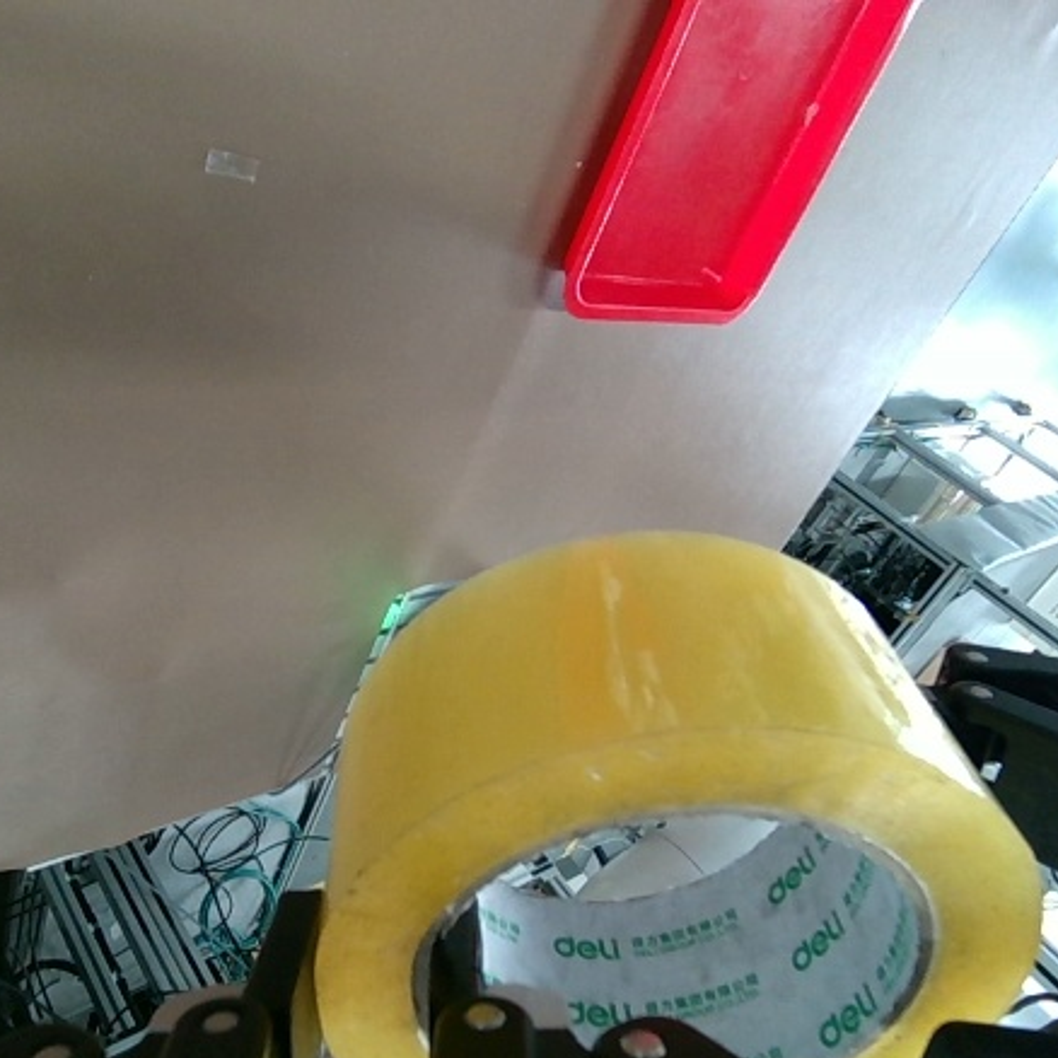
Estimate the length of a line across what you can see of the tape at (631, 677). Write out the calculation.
True size ≈ 9.2 cm
Edge pixels: (336, 828), (1010, 828)
Apparent size = 1010 - 336 = 674 px
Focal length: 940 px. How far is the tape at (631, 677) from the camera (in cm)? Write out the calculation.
Depth = focal length · true size / apparent size = 940 · 9.2 / 674 = 12.8 cm
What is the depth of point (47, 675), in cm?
69.8
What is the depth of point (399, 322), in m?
0.674
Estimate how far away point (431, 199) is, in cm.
61.7
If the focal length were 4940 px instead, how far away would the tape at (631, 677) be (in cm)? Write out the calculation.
Depth = focal length · true size / apparent size = 4940 · 9.2 / 674 = 67.4 cm
